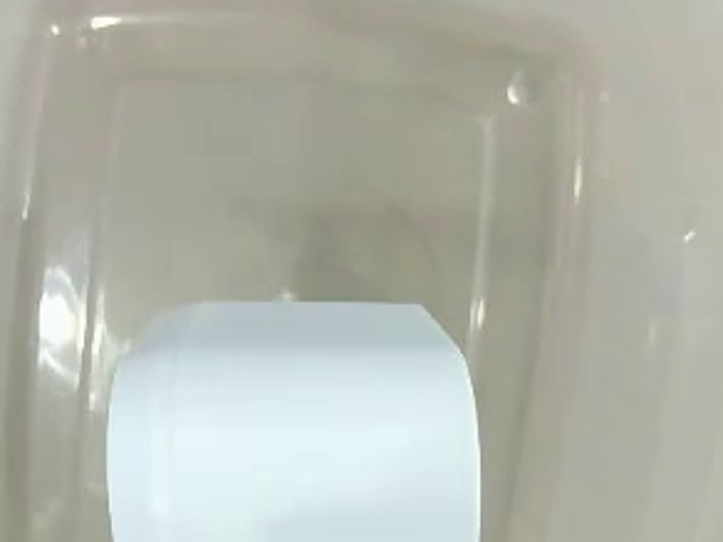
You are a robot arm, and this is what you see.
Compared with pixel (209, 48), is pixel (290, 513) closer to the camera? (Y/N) Y
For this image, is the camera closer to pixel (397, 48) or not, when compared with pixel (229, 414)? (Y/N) N
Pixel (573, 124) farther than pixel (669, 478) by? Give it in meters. approx. 0.062 m
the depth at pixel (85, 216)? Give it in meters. approx. 0.267 m
